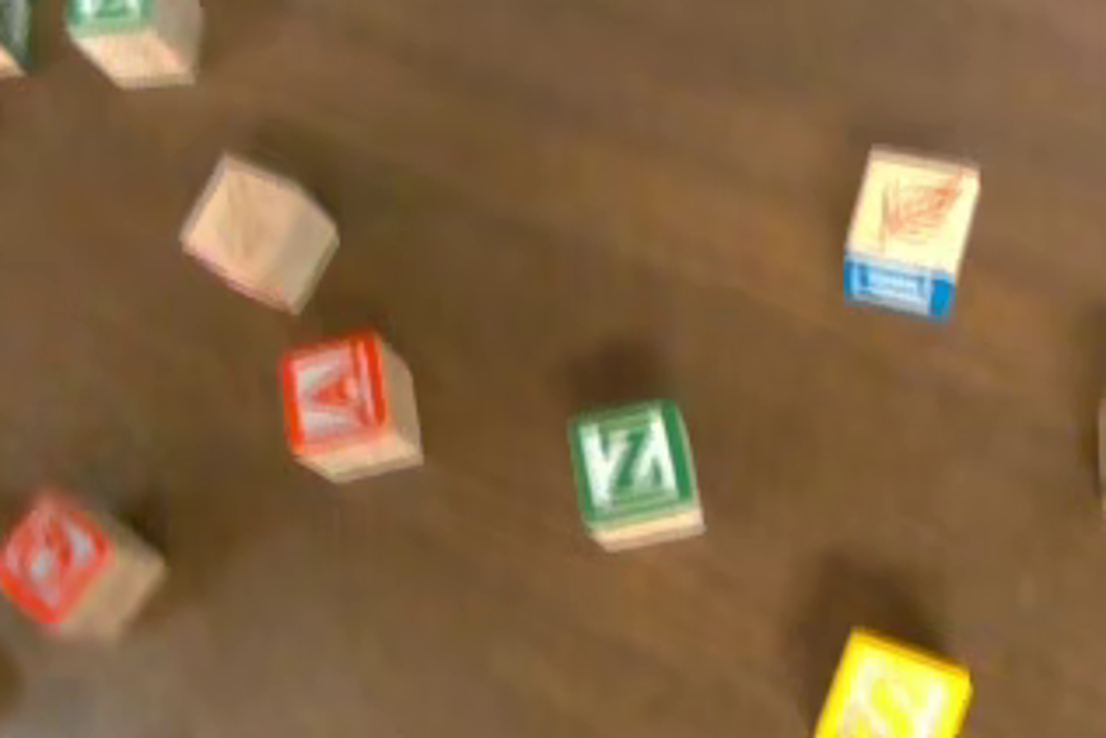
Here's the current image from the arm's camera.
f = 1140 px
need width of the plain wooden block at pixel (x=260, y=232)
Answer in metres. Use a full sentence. The real-world width of the plain wooden block at pixel (x=260, y=232) is close to 0.042 m.
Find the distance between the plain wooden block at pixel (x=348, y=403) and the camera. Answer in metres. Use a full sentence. The photo places the plain wooden block at pixel (x=348, y=403) at a depth of 0.324 m.
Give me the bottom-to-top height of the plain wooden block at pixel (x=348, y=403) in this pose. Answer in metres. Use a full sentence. In this pose, the height of the plain wooden block at pixel (x=348, y=403) is 0.032 m.
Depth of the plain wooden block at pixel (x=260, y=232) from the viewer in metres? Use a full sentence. The estimated depth of the plain wooden block at pixel (x=260, y=232) from the camera is 0.343 m.
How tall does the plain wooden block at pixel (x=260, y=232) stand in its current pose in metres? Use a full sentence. In this pose, the height of the plain wooden block at pixel (x=260, y=232) is 0.032 m.
